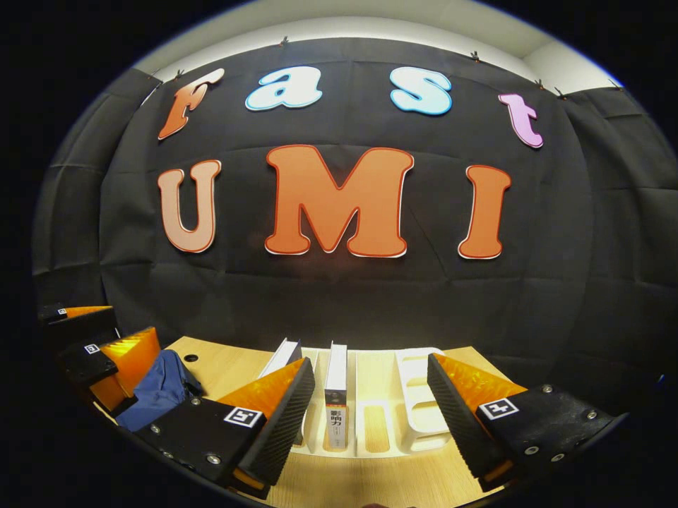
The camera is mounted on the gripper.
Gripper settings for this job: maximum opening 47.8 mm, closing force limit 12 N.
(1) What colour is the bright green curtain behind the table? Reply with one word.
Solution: Black
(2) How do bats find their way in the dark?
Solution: Many bats make high-pitched calls and listen for the echoes.
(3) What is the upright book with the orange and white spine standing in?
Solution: The cream-coloured organizer
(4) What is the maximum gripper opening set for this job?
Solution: 47.8 mm
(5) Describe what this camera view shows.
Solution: A fisheye view looks over a light wooden table, with black and orange gripper fingers reaching in from the bottom. Books and a cream-coloured organizer sit on the table, and a piece of dark blue cloth lies to the left. Behind it all hangs a black curtain decorated with large colourful letters.
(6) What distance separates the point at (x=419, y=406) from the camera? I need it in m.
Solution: 0.305
